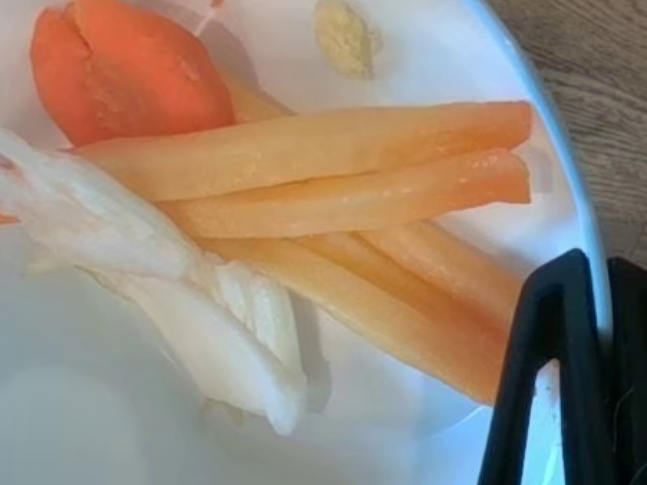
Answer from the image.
How far apart, point to point, are the cream-white bowl near [35, 431] and point [475, 434] in inches? Return JSON. -> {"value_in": 2.9}
How much distance separates the camera from the cream-white bowl near [35, 431] in inches? Return JSON. -> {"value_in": 6.4}
How much is the distance from point [498, 102] to point [465, 155] in inches? Return JSON. -> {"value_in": 0.4}
please estimate depth for point [475, 434]
[inches] Return JSON. -> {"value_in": 6.1}
Guess how far point [498, 102] is from the lens. [inches] Return JSON. -> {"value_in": 5.2}
Depth of point [509, 287] from the viewer in inches? Return JSON. -> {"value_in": 5.5}
Is point [629, 35] farther from the camera than point [502, 88], or is it the other way around? Return JSON. -> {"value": "point [629, 35]"}
